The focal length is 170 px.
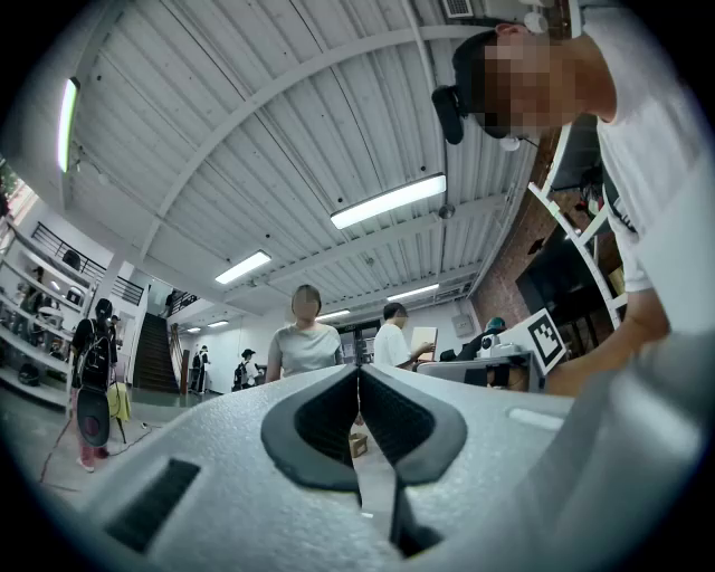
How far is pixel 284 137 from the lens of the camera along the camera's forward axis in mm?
1240

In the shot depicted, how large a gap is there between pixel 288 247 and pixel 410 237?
2.055 m

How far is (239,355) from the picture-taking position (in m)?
4.098

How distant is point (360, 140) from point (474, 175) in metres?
1.607

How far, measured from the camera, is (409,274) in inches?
154.51

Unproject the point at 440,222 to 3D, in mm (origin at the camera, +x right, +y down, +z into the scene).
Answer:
(1245, -908, 2271)

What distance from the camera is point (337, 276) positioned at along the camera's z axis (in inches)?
141.98

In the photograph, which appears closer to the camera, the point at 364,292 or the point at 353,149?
the point at 353,149

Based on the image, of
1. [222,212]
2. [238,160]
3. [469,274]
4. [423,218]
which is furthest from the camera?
[469,274]

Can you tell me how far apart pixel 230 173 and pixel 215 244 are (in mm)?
1359

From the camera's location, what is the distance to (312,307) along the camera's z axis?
1.081 metres

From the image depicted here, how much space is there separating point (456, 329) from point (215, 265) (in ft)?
20.406

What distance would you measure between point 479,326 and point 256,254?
5.798 metres

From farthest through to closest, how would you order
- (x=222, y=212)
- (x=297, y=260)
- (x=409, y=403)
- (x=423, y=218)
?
(x=297, y=260) > (x=423, y=218) > (x=222, y=212) > (x=409, y=403)

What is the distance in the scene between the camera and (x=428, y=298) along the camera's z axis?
15.904ft

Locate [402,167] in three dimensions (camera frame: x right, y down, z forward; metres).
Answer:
(0.524, -1.339, 1.665)

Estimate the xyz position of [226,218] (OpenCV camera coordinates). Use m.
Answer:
(-1.792, -0.901, 1.888)

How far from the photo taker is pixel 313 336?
102.5 centimetres

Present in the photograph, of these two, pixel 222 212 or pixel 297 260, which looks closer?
pixel 222 212

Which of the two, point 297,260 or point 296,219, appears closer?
point 296,219

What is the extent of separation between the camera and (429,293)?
4610 mm

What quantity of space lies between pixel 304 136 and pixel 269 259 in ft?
5.064

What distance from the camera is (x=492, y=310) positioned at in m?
3.576
